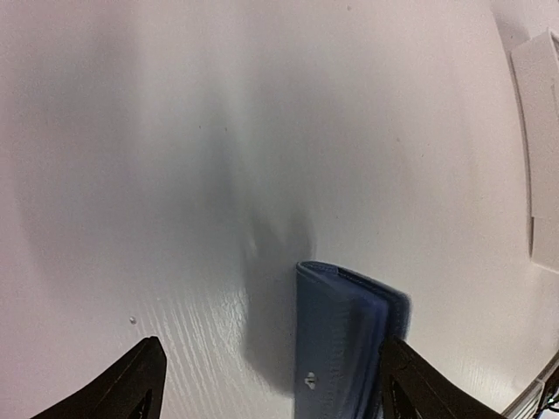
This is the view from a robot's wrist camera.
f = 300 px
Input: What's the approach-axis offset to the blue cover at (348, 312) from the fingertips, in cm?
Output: 2.5 centimetres.
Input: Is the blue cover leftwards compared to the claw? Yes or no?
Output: No.
